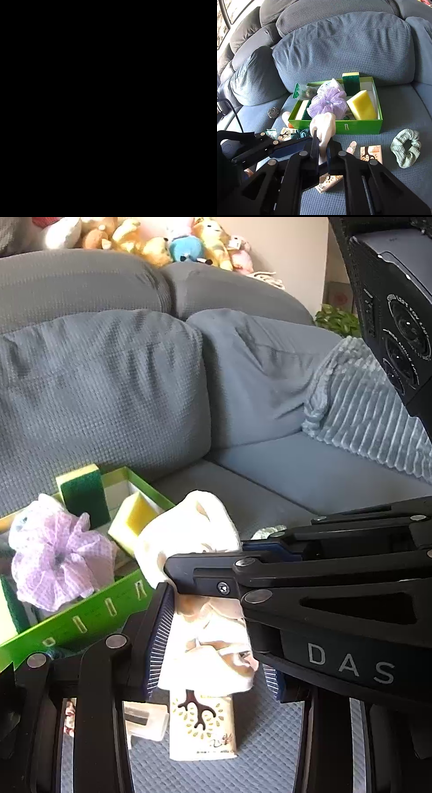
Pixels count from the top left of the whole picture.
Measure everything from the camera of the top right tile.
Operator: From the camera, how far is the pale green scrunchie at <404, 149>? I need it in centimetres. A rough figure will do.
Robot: ~19 cm
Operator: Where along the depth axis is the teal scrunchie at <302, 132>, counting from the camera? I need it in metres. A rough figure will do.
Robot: ~0.29 m
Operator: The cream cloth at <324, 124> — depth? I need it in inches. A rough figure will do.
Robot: ~4 in
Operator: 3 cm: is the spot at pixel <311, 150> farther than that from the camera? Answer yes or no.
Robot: yes
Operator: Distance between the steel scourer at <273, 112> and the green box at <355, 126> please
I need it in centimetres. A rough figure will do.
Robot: ~38 cm
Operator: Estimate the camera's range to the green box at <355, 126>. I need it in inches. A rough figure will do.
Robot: ~10 in
